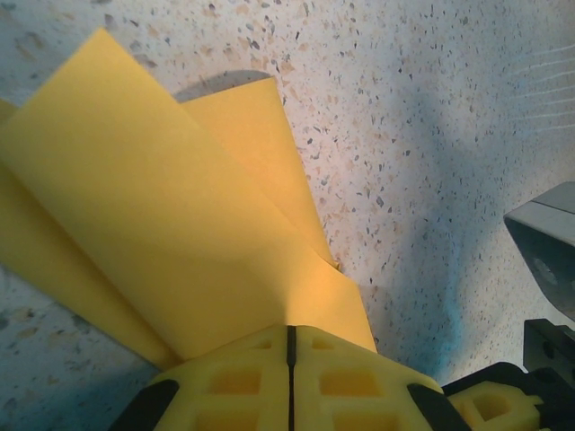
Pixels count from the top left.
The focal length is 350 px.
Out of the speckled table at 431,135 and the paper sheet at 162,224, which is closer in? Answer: the paper sheet
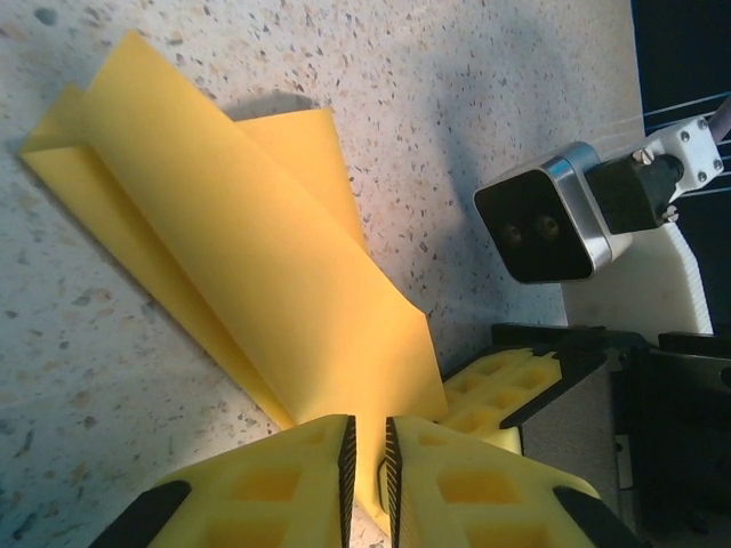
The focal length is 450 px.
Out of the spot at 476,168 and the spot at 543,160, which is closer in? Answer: the spot at 543,160
